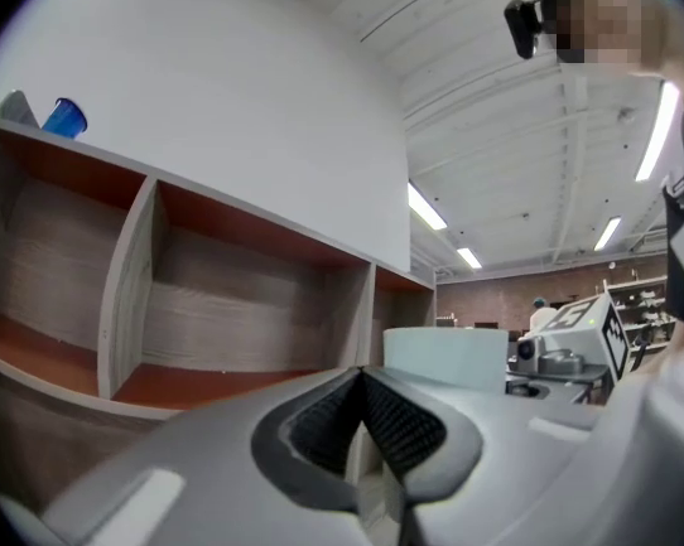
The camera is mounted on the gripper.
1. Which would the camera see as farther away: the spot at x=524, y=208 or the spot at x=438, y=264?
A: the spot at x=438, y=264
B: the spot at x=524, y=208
A
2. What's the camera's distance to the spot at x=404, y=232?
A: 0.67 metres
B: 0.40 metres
A
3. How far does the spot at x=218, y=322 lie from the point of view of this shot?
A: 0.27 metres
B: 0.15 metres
A
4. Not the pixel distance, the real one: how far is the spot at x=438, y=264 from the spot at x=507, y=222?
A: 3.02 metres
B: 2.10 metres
B
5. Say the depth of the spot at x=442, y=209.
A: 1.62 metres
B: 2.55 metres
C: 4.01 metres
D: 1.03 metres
B
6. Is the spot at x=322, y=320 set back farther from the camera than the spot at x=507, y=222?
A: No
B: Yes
A
